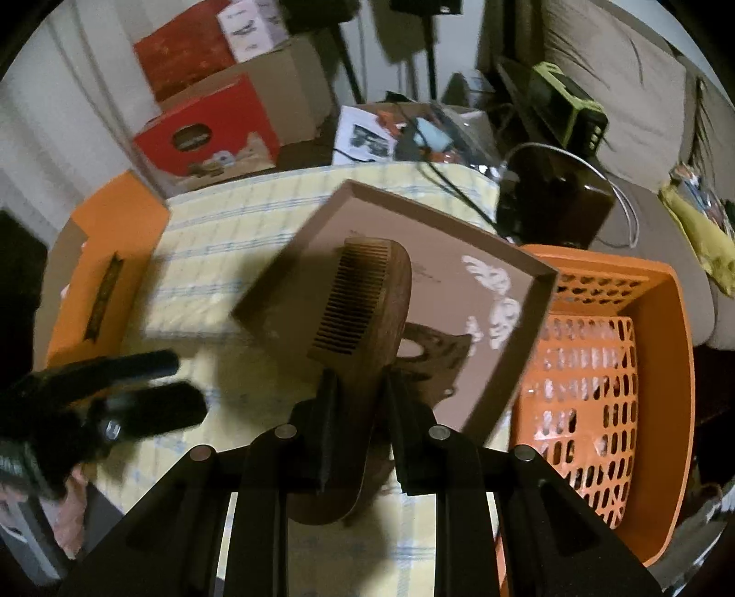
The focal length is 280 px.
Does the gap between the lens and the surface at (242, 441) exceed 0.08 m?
Yes
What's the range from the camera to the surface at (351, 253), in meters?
0.161
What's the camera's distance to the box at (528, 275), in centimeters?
18.4
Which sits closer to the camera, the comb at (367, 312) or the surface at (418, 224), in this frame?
comb at (367, 312)
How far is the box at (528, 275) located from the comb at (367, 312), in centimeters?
13.2
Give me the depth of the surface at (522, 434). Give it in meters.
0.161
